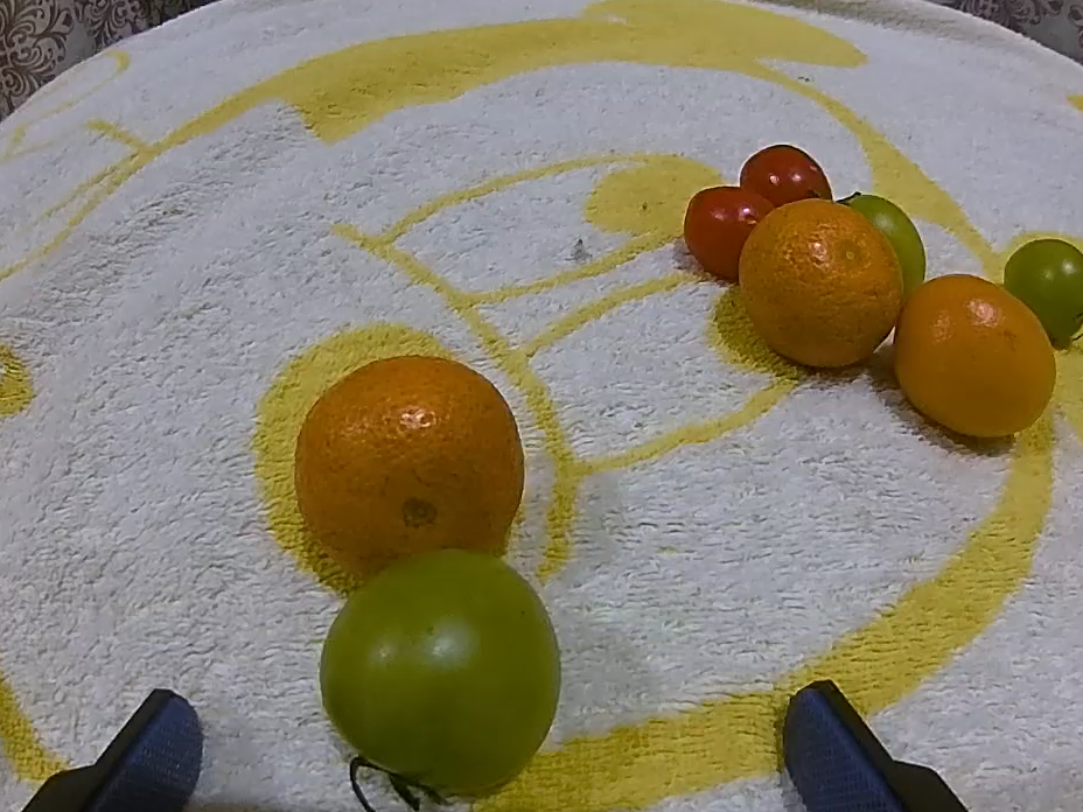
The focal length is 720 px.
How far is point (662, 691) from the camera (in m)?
0.114
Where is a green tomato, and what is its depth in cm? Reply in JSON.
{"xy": [442, 665], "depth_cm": 8.9}
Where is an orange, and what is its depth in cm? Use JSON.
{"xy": [975, 364], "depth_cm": 12.8}
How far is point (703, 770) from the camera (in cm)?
10.5
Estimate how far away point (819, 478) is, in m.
0.138
